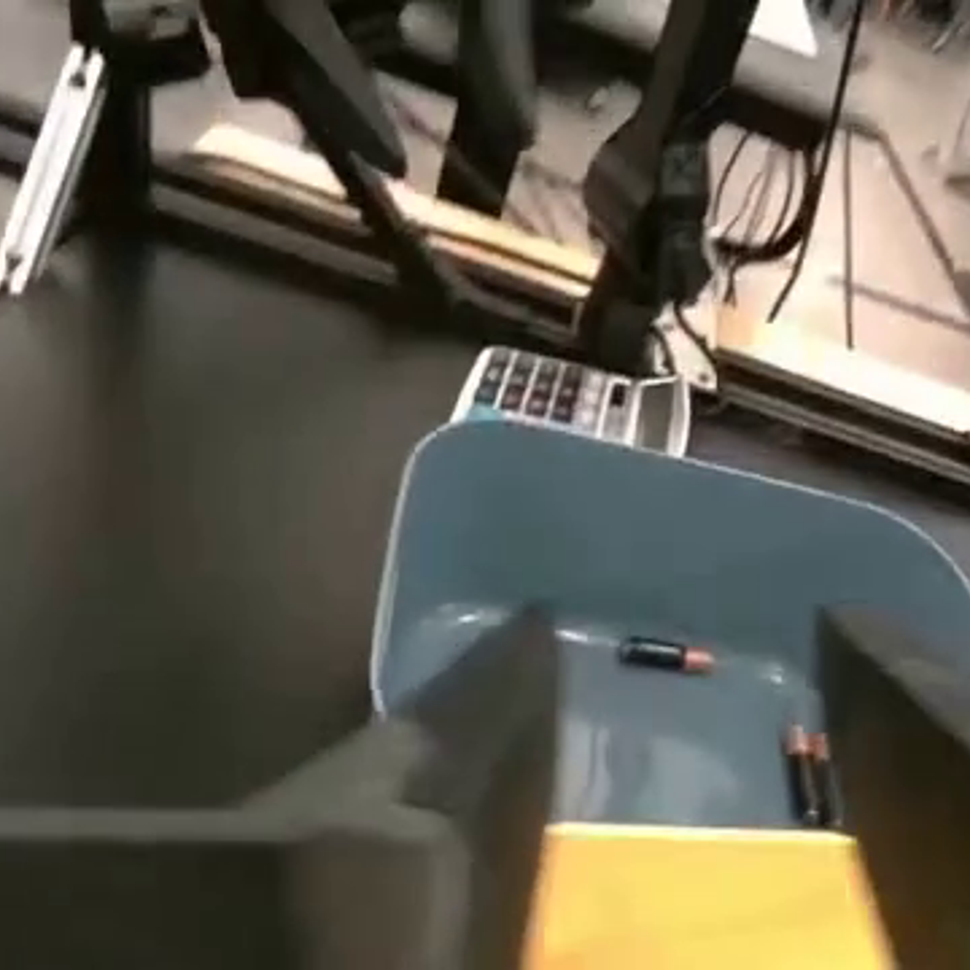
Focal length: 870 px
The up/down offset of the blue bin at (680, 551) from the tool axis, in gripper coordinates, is 0.133 meters down.
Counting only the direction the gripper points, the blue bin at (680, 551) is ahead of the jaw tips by 0.316 meters.
